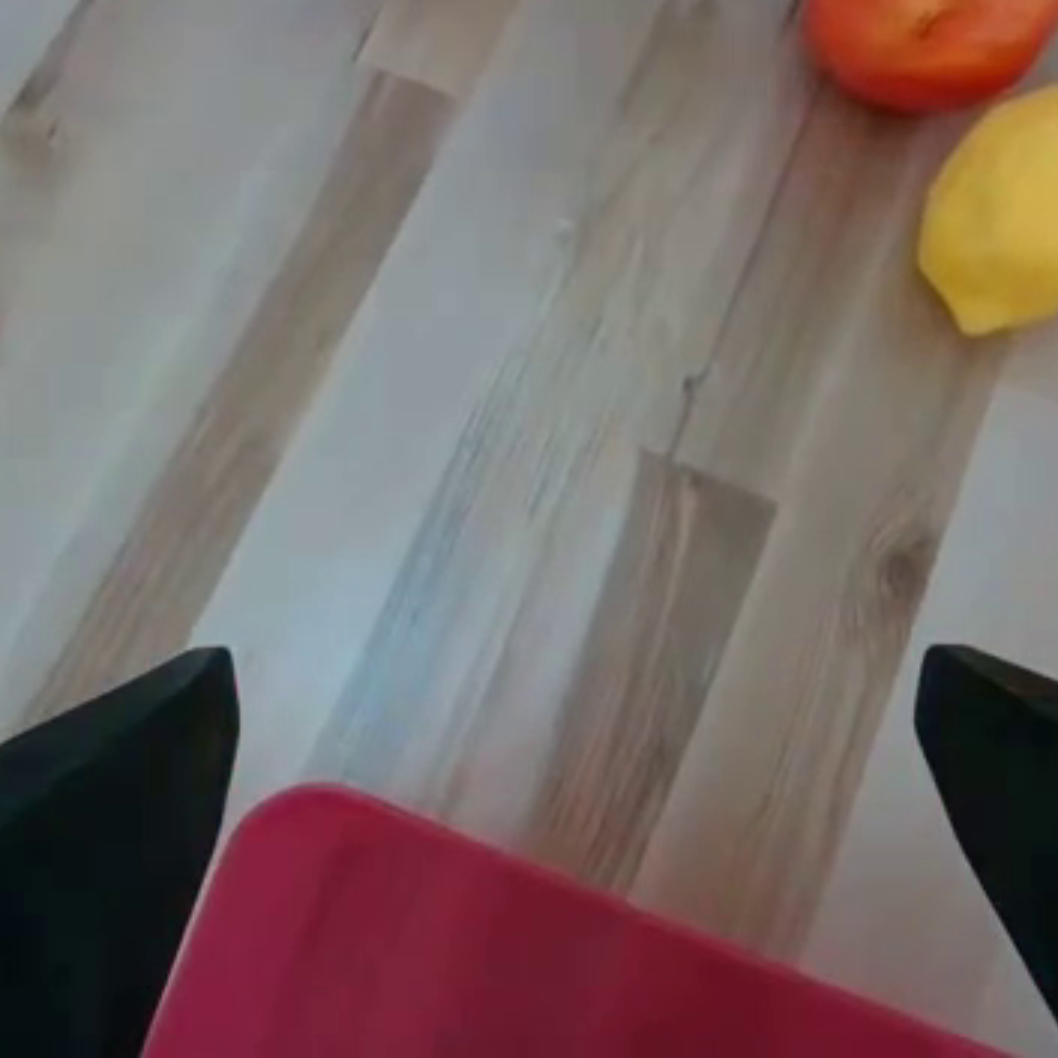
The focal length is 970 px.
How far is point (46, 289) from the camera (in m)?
0.288
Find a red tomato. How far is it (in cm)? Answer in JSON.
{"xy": [921, 43], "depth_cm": 25.5}
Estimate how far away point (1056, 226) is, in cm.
24.2
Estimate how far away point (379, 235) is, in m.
0.290
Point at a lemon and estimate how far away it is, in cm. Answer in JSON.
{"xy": [1035, 187], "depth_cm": 24.2}
